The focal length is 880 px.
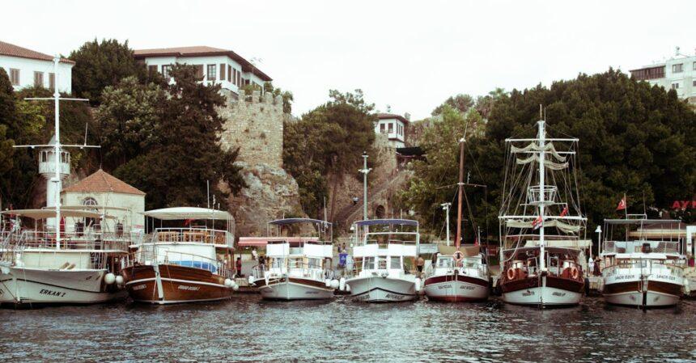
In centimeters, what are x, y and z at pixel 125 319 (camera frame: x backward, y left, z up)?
(-3216, 810, -505)

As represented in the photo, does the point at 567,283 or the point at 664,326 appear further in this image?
the point at 567,283

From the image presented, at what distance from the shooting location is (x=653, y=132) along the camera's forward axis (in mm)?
50875

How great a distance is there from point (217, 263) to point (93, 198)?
16.5 m

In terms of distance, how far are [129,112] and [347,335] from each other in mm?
38864

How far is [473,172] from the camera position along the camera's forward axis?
54750 millimetres

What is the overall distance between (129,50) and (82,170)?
15.2m

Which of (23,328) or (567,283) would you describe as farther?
(567,283)

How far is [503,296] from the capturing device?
38.8 metres

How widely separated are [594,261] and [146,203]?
29.0m

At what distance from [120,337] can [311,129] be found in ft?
160

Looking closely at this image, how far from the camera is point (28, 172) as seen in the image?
54531 mm

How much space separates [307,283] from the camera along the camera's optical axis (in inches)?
1570

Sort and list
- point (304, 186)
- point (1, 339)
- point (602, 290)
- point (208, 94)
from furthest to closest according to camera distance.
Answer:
1. point (304, 186)
2. point (208, 94)
3. point (602, 290)
4. point (1, 339)

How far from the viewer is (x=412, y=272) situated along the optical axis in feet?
145

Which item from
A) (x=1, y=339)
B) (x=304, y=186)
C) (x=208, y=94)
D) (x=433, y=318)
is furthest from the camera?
(x=304, y=186)

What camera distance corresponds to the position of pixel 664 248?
39250mm

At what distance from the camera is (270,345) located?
26.4 meters

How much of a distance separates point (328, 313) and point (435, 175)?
90.3 ft

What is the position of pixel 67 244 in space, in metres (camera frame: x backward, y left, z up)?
(-38.59, 12.28, -2.76)

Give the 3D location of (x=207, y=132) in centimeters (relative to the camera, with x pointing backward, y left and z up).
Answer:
(-5844, 931, 322)

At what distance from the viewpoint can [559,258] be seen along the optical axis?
40344 millimetres

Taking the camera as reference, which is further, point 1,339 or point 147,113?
point 147,113
